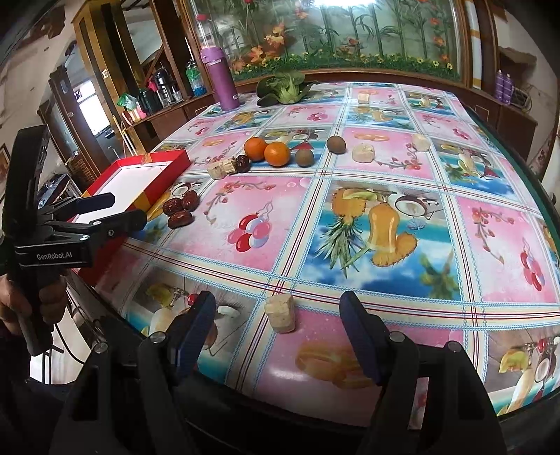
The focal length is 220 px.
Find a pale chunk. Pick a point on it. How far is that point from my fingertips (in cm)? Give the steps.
Where the fingertips would meet: pixel (279, 296), depth ≈ 12.9 cm
Pale chunk: pixel (280, 312), depth ≈ 11.8 cm
Ahead = object depth − fingertip depth = 11.8 − 12.9 = -1.1 cm
Right of the fingertips ≈ 0.1 cm
Down from the fingertips ≈ 0.7 cm
Straight-line distance = √(ahead² + right² + down²) = √((-1.1)² + 0.1² + 0.7²) = 1.3 cm
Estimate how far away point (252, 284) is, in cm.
15.9
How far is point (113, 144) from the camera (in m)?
3.02
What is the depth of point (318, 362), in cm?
11.1
